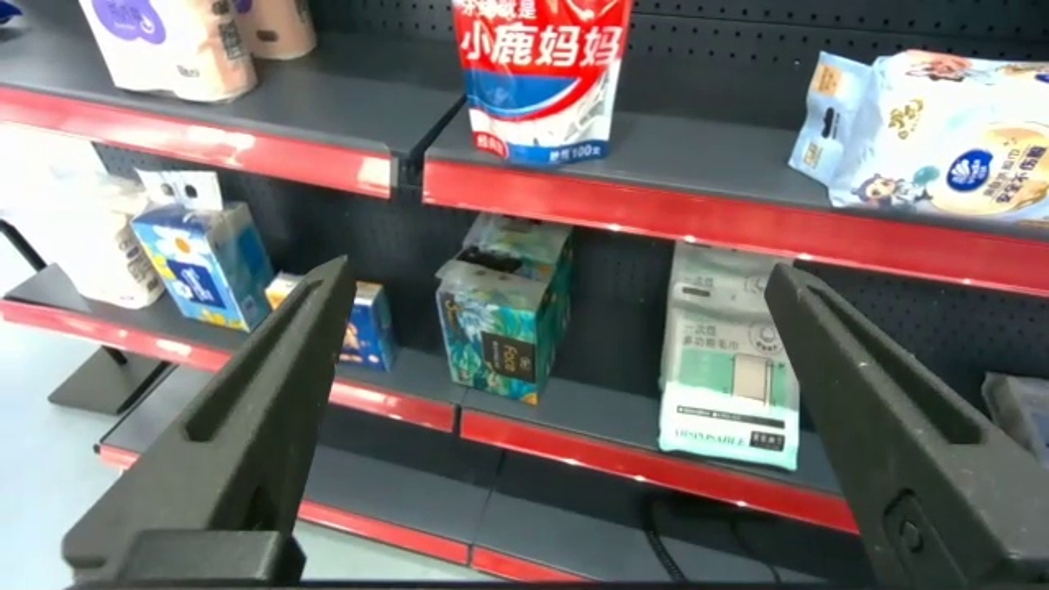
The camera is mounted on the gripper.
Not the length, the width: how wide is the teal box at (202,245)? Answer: 147 mm
